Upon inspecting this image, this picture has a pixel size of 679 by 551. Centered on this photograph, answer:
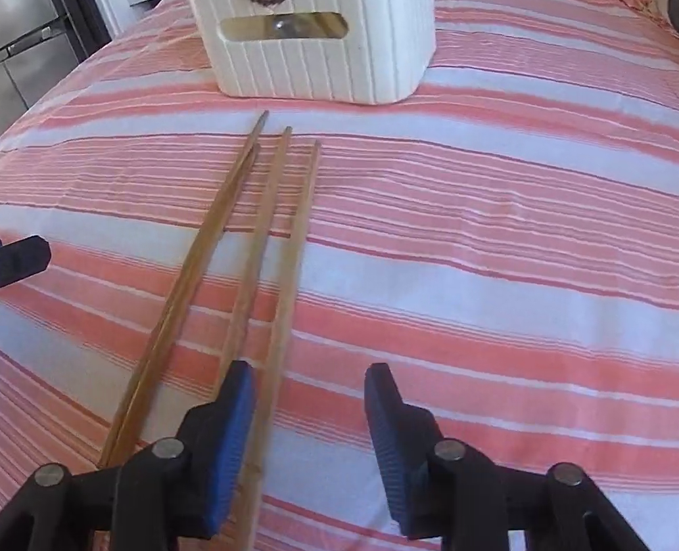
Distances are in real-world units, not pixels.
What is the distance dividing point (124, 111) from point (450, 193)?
0.29 meters

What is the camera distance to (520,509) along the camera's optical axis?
6.2cm

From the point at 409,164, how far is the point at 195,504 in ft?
0.62

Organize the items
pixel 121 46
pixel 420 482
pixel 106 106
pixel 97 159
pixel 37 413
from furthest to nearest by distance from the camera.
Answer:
pixel 121 46 > pixel 106 106 > pixel 97 159 > pixel 37 413 > pixel 420 482

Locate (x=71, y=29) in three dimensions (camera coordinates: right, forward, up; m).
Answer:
(-0.634, 0.678, 0.596)

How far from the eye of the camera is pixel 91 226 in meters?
0.21

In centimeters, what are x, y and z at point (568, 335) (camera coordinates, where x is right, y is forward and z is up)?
(9.1, 14.1, -2.4)

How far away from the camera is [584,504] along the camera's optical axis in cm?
5.7

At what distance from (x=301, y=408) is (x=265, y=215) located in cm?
9.9

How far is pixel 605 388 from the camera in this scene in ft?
0.41

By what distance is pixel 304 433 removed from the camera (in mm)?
132

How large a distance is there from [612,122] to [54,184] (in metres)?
0.41

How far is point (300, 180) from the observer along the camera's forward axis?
0.21m

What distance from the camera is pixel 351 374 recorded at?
145 mm

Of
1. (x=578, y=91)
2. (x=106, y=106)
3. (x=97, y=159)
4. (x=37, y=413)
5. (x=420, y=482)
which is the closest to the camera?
(x=420, y=482)

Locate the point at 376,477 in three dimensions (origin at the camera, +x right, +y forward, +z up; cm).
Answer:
(1.3, 12.1, -6.7)

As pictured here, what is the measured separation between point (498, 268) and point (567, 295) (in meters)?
0.03

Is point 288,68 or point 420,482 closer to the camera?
point 420,482

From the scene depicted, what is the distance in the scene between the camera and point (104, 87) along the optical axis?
0.35 meters

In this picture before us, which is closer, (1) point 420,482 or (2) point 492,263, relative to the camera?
(1) point 420,482

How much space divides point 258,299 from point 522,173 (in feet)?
0.49

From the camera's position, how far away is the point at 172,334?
0.531ft

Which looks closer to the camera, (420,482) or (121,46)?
(420,482)
